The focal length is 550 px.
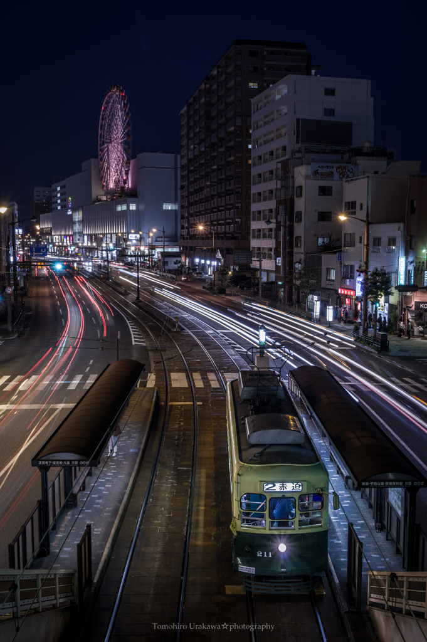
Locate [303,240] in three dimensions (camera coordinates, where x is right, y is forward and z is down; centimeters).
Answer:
(1008, 6144, -905)

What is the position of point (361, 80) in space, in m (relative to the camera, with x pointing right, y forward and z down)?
(20.01, 73.94, -32.52)

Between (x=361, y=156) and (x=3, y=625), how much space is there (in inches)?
2568

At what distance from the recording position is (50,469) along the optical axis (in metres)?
17.9

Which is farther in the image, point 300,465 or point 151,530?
point 151,530

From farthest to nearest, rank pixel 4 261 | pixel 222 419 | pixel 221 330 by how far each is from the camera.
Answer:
pixel 4 261, pixel 221 330, pixel 222 419

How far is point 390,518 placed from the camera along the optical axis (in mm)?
13086

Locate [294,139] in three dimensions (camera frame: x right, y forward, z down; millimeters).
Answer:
(10412, 70375, -23366)

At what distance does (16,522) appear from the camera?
14.2 metres

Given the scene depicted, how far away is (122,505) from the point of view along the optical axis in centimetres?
1459

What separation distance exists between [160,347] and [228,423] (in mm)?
24635

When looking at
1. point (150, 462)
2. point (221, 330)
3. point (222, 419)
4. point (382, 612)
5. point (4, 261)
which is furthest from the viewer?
point (4, 261)

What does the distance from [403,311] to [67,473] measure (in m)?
35.8

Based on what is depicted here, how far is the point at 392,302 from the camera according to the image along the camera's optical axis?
1794 inches

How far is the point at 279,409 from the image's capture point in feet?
45.4

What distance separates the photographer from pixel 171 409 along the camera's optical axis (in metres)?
24.8

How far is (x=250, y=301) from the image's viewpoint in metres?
66.1

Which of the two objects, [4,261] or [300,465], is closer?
[300,465]

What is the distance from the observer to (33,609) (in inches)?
380

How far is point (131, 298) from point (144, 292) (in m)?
7.15

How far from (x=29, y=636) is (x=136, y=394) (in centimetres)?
1758

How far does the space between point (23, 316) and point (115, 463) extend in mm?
39499

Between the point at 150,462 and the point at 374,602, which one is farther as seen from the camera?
the point at 150,462
